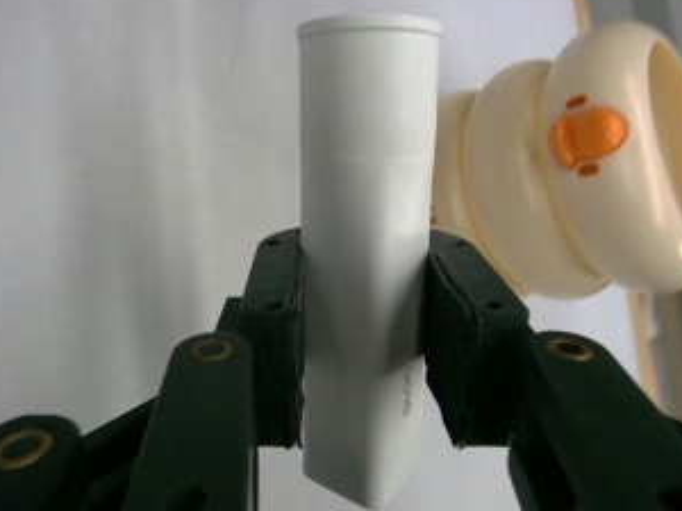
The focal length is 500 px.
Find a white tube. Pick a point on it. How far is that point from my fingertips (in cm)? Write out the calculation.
Where the fingertips would meet: at (358, 276), depth: about 11.2 cm
White tube: at (367, 194), depth: about 8.2 cm
Forward = object depth - fingertip depth = 8.2 - 11.2 = -3.0 cm
Right of the fingertips: about -0.1 cm
Down from the fingertips: about -1.6 cm
Total distance = sqrt(forward^2 + right^2 + down^2) = sqrt((-3.0)^2 + (-0.1)^2 + (-1.6)^2) = 3.4 cm
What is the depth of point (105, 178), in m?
0.141
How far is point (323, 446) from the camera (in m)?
0.096
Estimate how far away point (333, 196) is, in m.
0.085
